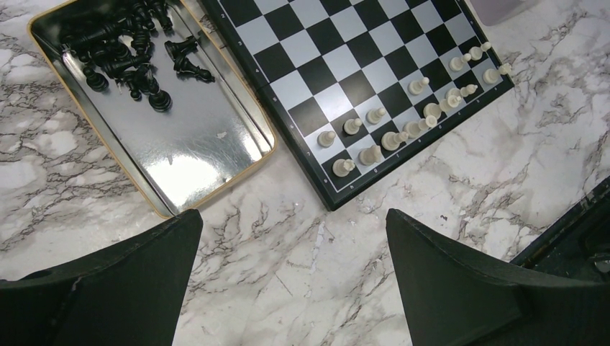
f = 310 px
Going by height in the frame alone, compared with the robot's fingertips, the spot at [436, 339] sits lower.
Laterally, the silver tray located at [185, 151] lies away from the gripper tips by 4.3 inches left.
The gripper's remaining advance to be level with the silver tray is 5.1 inches.
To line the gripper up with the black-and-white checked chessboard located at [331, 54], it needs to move 1.3 inches right.
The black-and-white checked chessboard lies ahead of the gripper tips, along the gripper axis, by 8.9 inches.
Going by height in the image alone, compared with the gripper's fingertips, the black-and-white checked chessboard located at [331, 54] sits higher.
